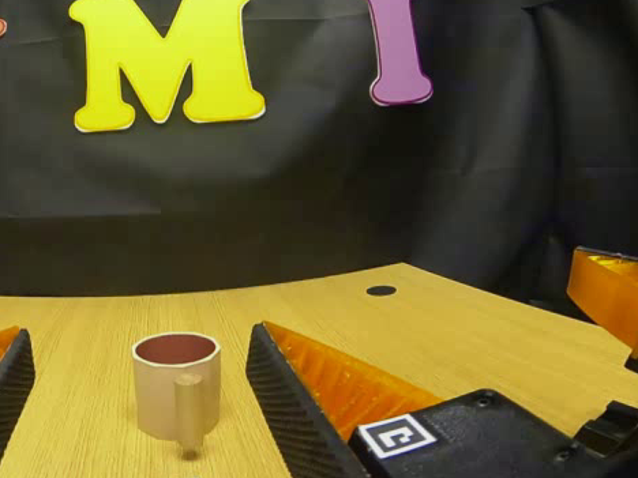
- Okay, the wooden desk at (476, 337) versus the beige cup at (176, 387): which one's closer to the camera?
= beige cup
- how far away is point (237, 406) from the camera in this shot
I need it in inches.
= 15.3
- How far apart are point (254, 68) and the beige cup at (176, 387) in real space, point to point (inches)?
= 25.2
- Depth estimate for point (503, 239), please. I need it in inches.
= 35.2
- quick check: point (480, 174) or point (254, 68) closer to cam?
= point (254, 68)
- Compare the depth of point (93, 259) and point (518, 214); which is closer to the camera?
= point (93, 259)
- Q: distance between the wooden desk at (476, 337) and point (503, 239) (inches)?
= 17.3
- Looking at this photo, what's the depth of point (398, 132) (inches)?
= 32.7
